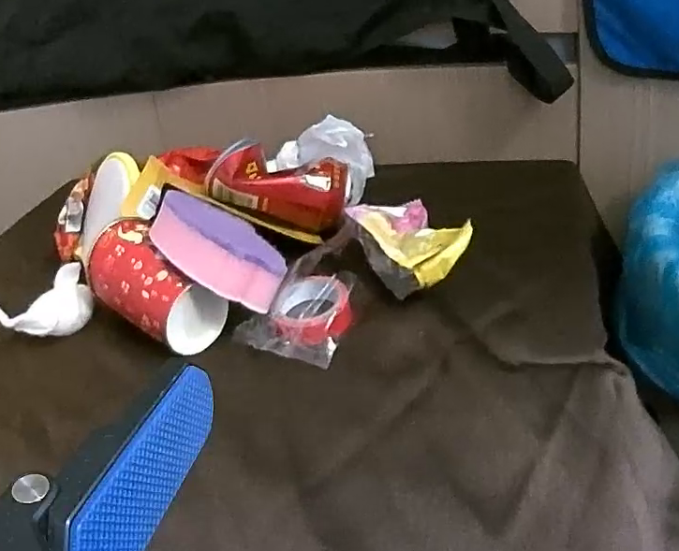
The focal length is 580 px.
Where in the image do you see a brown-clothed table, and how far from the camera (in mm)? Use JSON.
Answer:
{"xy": [360, 452], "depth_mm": 268}

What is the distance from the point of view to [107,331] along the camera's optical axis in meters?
0.386

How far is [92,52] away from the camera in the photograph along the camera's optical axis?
1.843ft

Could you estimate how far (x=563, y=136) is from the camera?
18.80 inches

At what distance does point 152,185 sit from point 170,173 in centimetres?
5.0

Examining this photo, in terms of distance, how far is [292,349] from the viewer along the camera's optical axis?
1.086 feet

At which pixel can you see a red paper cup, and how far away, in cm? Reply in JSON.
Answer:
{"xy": [153, 296], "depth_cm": 32.9}

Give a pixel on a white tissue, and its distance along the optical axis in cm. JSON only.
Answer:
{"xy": [44, 311], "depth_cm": 36.5}

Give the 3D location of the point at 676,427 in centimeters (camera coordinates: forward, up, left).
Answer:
(36.7, -12.2, -24.3)

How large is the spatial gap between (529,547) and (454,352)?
128 millimetres

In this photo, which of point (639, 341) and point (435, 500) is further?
point (639, 341)

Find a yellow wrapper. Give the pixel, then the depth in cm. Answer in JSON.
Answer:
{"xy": [420, 248], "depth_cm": 34.1}

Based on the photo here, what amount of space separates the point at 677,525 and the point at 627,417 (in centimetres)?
8.0

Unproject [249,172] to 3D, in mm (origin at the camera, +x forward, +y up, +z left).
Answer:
(416, 73, 67)

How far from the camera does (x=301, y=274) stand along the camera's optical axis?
14.81 inches

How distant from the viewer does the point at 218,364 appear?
0.340 meters

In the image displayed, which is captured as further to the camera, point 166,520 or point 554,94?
point 554,94

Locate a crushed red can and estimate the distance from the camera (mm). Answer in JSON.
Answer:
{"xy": [283, 185], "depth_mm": 406}

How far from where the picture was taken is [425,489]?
9.55 inches

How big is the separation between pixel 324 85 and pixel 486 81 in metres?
0.152

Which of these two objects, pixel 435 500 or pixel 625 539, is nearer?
pixel 625 539

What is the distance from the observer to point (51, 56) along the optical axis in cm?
58.4

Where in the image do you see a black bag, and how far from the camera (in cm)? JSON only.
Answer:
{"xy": [228, 0], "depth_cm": 48.2}
